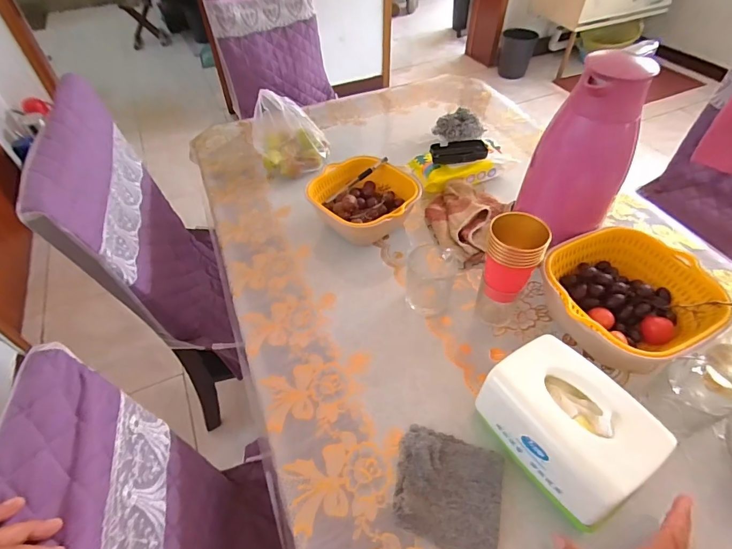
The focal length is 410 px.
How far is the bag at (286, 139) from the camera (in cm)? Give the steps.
Edge pixels: (289, 98), (289, 178)
True span across the view ≈ 16.7 cm
Span in the image = 178 - 98 = 80 px
Depth = focal length * true span / span in the image = 410 * 16.7 / 80 = 85.6 cm
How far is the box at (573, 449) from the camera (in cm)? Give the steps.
Edge pixels: (502, 359), (634, 492)
True span across the view ≈ 21.2 cm
Span in the image = sqrt((634 - 502)^2 + (492 - 359)^2) = 187 px
Depth = focal length * true span / span in the image = 410 * 21.2 / 187 = 46.5 cm
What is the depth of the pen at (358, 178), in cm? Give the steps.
Edge pixels: (328, 203), (387, 157)
True span across the view ≈ 13.9 cm
Span in the image = sqrt((387 - 328)^2 + (203 - 157)^2) = 75 px
Depth = focal length * true span / span in the image = 410 * 13.9 / 75 = 76.0 cm
